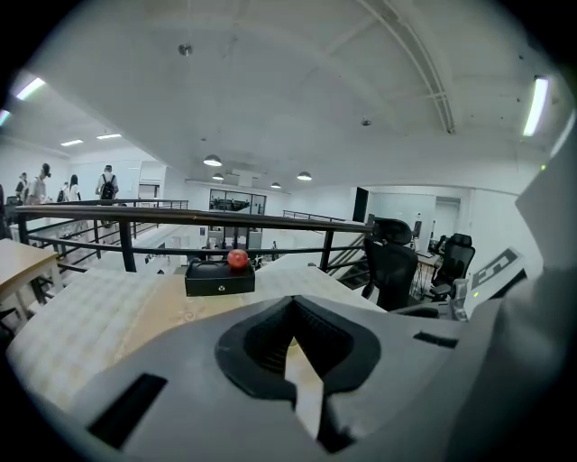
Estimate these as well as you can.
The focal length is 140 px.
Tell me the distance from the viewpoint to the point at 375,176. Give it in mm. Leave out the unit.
4052
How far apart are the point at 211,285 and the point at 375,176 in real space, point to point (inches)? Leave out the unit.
205.4
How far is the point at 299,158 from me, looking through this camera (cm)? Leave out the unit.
541.8
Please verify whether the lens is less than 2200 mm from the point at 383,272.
yes
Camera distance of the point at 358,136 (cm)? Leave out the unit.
342.9
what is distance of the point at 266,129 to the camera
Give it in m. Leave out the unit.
3.797
